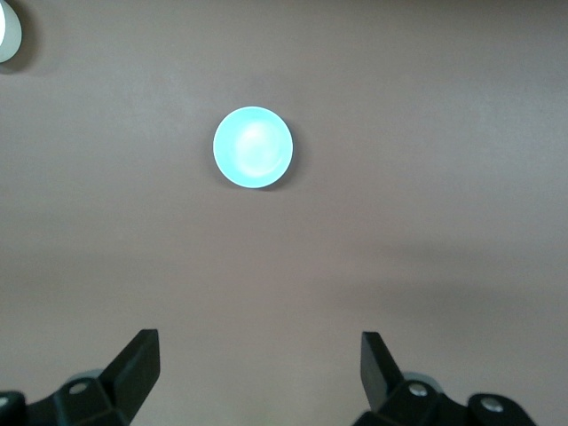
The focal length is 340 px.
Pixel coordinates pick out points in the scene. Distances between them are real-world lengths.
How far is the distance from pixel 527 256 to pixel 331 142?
1.209 ft

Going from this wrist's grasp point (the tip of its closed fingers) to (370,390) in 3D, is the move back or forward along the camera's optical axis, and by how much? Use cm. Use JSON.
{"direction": "back", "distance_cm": 3.2}

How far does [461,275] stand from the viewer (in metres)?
0.56

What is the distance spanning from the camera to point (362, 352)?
146 millimetres

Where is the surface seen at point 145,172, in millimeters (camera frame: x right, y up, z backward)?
(-231, 69, -563)

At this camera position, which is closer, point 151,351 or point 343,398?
point 151,351

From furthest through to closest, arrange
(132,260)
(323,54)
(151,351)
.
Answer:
1. (132,260)
2. (323,54)
3. (151,351)

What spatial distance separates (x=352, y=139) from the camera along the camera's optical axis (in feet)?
1.78

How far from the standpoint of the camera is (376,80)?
0.53m

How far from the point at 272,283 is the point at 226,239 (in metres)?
0.11

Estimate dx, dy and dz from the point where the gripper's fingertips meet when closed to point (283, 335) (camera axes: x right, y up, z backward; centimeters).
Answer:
(0.6, -14.9, -42.6)

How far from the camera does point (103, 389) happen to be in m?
0.11

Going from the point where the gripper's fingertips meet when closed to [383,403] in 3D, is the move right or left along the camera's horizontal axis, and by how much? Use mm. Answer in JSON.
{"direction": "right", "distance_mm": 41}

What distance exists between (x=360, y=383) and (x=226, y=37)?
615mm

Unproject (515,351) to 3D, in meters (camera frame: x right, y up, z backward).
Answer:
(0.388, -0.233, -0.577)

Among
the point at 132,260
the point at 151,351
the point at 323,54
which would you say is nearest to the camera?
the point at 151,351

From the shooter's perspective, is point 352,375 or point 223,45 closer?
point 223,45

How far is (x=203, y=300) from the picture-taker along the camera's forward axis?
58.8cm

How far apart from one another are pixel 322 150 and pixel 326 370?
37.7 centimetres

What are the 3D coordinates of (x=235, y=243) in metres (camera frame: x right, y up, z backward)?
(-0.084, -0.049, -0.573)

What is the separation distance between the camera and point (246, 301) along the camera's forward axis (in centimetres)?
58.5

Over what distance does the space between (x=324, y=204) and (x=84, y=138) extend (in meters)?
0.41

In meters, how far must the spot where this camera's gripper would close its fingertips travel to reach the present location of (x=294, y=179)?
0.41

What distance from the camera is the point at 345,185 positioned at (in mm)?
552

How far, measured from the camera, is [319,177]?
55.3 centimetres

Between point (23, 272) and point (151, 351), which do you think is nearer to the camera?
point (151, 351)

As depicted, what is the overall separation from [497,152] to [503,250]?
0.16 meters
